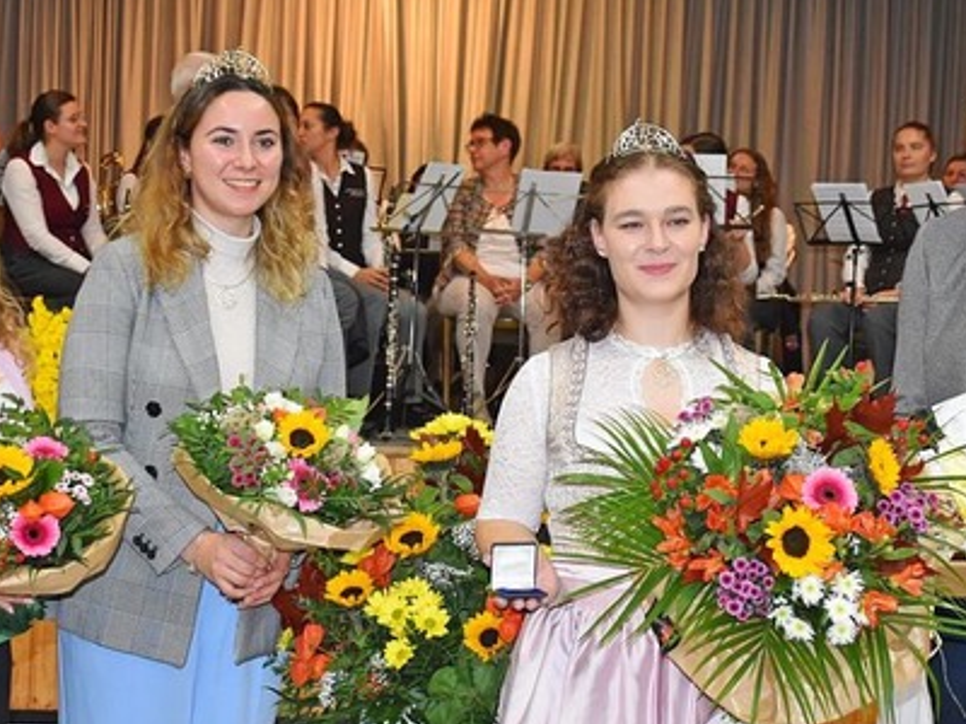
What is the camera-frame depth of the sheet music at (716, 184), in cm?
946.1
